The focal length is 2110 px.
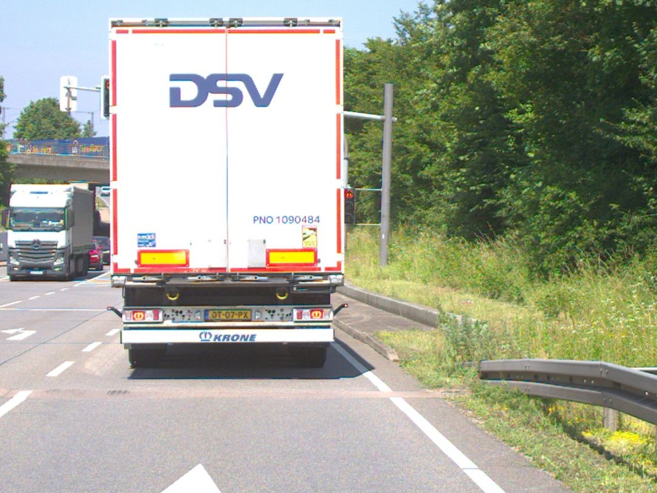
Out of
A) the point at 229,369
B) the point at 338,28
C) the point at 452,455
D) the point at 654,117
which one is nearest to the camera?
the point at 452,455

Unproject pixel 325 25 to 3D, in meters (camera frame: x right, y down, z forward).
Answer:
(-0.04, -2.36, 22.81)

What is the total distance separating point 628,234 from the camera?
1474 inches

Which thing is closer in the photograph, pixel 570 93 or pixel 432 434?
pixel 432 434

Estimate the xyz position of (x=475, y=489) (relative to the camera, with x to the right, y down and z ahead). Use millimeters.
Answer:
(911, 1495, 13095)

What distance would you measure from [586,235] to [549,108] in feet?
33.2

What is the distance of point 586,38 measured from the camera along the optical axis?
39.6 m

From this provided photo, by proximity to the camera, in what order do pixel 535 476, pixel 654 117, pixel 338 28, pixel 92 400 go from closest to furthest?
pixel 535 476, pixel 92 400, pixel 338 28, pixel 654 117

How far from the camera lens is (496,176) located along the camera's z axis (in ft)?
168

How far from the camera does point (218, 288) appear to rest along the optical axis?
26248mm

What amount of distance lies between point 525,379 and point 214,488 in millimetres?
7585

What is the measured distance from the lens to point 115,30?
2275cm

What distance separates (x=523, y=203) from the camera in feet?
166

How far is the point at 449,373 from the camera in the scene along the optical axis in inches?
943

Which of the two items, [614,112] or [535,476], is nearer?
[535,476]

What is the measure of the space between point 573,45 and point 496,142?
13.3m

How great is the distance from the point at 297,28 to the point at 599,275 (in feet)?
55.8

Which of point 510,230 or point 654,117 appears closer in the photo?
point 654,117

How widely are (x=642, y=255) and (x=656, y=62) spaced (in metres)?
3.31

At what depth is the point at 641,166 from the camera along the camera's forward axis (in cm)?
3813

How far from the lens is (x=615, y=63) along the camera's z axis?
121ft

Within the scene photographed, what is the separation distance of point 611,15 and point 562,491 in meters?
23.4

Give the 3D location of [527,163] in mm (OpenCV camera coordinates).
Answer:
(4730, -1951, 50349)
